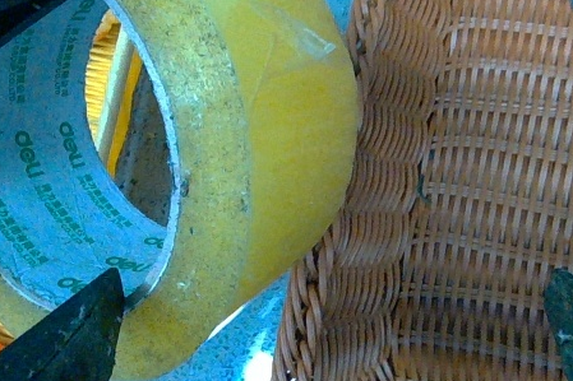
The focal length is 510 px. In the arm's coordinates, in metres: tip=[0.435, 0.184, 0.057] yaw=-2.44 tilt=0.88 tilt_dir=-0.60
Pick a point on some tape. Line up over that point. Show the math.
Tape: pixel (245, 100)
Spot straight below the gripper: (392, 312)
Gap right in the picture ~ -0.006 m
Gap up in the picture ~ 0.026 m
Picture right, in the arm's axes = (cos(yaw), sin(yaw)) = (cos(-2.44), sin(-2.44)) = (-0.764, -0.645)
Picture up, in the arm's axes = (-sin(yaw), cos(yaw)) = (0.645, -0.764)
Move = gap right * picture right + gap up * picture up = -0.006 * (-0.764, -0.645) + 0.026 * (0.645, -0.764) = (0.021, -0.016) m
Goal = tip + move = (0.435, 0.184) + (0.021, -0.016) = (0.456, 0.168) m
Length of the move = sqrt(0.021**2 + (-0.016)**2) = 0.026 m
Already lined up (within 0.02 m)? 0.026 >= 0.02, so no
